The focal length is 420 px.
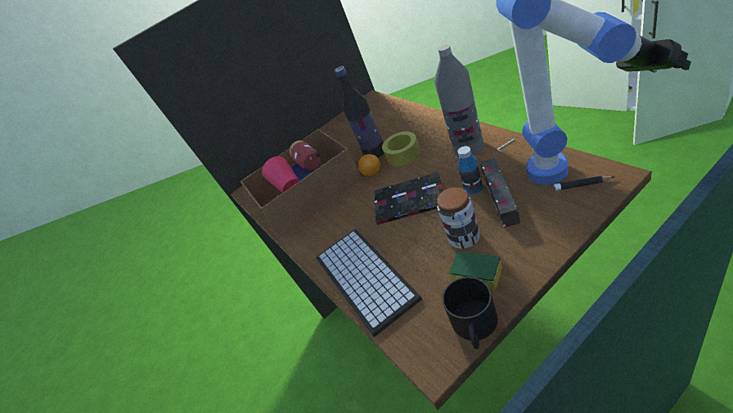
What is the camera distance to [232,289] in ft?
7.934

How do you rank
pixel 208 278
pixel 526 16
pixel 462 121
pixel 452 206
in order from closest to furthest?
pixel 526 16 < pixel 452 206 < pixel 462 121 < pixel 208 278

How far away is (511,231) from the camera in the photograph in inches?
37.21

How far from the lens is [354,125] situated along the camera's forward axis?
126.2 cm

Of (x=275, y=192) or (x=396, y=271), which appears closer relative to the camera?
(x=396, y=271)

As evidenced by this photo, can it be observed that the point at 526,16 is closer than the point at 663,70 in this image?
Yes

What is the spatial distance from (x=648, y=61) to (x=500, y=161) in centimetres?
39.3

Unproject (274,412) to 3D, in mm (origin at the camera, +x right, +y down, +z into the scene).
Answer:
(-390, 873, 1776)

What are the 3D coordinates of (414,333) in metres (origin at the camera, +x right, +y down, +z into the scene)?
(0.097, 0.258, 0.850)

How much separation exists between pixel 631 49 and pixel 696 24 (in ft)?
4.418

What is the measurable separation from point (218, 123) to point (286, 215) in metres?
0.439

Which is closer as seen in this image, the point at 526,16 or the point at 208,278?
the point at 526,16

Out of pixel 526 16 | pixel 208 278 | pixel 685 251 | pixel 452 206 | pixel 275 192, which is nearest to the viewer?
pixel 685 251

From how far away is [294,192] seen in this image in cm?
118.2

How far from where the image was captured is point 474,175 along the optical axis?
103.3 cm

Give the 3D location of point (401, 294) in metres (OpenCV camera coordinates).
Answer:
(0.075, 0.191, 0.909)

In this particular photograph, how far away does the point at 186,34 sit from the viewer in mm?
1233

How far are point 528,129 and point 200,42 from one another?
3.206ft

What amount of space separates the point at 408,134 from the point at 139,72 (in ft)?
2.630

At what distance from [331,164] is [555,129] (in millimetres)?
592

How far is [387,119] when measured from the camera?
58.55 inches

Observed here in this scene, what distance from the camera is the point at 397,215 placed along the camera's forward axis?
1098 millimetres

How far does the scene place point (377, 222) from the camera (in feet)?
3.643
